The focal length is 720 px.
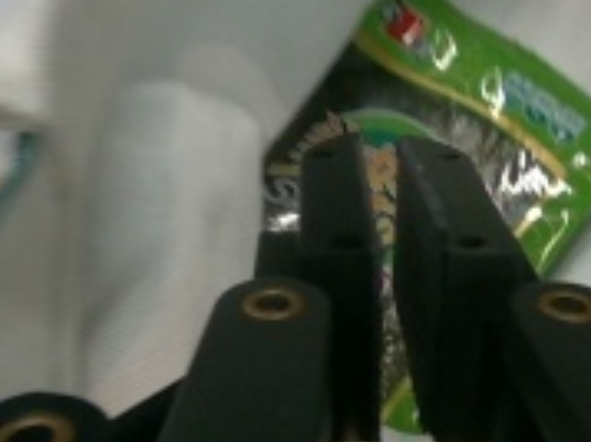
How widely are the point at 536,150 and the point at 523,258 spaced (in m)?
0.142

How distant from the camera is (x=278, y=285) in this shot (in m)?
0.081

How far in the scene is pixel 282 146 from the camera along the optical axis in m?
0.218

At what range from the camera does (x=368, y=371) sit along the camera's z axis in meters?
0.088

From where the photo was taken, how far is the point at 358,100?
223mm

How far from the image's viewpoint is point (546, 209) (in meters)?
0.208

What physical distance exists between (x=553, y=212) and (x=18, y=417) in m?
0.176

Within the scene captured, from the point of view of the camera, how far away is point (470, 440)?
3.52 inches

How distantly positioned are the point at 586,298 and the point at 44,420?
0.056 m

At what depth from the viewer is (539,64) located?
9.14 inches

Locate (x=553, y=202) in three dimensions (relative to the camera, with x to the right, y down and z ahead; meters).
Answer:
(0.076, -0.005, 0.208)

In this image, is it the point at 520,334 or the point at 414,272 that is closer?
the point at 520,334

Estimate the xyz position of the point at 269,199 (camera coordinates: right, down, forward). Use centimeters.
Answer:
(-0.7, -0.6, 21.2)

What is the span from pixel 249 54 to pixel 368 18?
6.7 cm

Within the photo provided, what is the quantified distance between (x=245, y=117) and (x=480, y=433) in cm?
11.5

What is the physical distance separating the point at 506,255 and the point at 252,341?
32 mm

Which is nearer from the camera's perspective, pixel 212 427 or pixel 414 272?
pixel 212 427

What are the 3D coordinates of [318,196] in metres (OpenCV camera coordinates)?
(0.003, -0.003, 0.098)

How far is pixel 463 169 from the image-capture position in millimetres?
103

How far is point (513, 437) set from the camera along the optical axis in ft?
0.254
